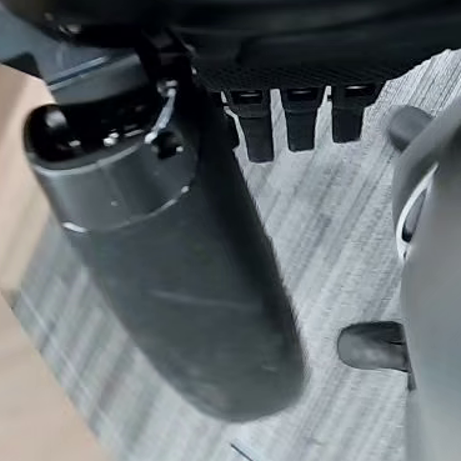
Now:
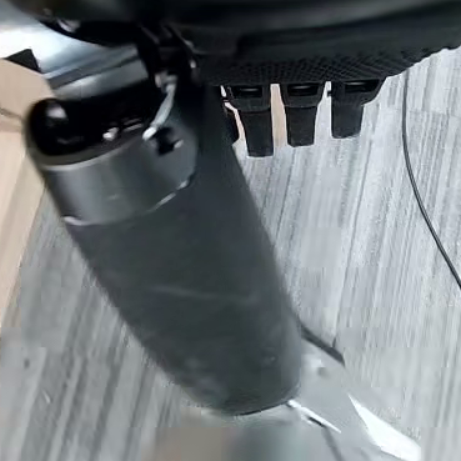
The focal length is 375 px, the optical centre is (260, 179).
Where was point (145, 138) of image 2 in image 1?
moved
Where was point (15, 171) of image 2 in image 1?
out of view
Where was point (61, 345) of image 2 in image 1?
hidden
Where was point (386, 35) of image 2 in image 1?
on the gripper
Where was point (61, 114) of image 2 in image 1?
on the gripper
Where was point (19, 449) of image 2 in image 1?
hidden
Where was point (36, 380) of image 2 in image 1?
hidden
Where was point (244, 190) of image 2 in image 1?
on the gripper
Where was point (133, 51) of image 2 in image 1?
on the gripper
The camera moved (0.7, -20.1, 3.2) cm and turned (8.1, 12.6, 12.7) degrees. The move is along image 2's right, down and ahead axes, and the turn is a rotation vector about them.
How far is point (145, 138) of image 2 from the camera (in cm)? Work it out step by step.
Match in image 1: it moved, so can't triangulate
Estimated depth ≈ 6.9 cm
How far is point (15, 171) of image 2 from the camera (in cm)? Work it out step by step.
Match in image 1: out of view, so can't triangulate
Estimated depth ≈ 52.0 cm
